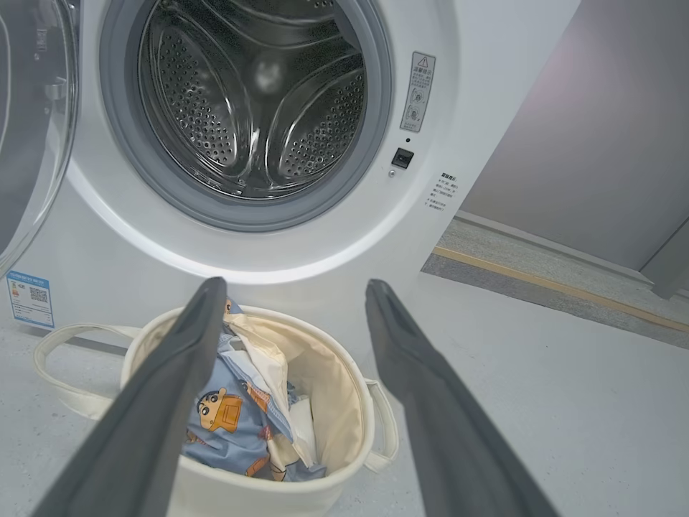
Q: i need the depth for pixel (502,81)
Round it. Reply in plain English.
A: Approximately 0.39 m.
Q: distance the grey wall located at (603,143) and pixel (654,141)
Round it. Reply in plain English.
A: Around 0.19 m, point to point.
Q: Estimate the extra distance from the camera to pixel (447,293) compared with pixel (616,491). Round it. Reply in plain English.
A: I'd say 0.42 m.
Q: Can you tell how far pixel (314,274) is from the camera? Round it. Reply in plain English.
A: I'd estimate 0.51 m.
Q: ok so pixel (130,314) and pixel (599,172), which one is further away from the camera in this shot
Reply in plain English.
A: I think pixel (599,172).
Q: Based on this photo, what's the distance between pixel (616,491) and pixel (314,274)? Round it. Reply in plain English.
A: ~0.80 m
Q: Tell me how far into the scene the grey wall located at (603,143) sits, measured from the camera. Round it. Reply in plain English.
A: Looks like 1.36 m.
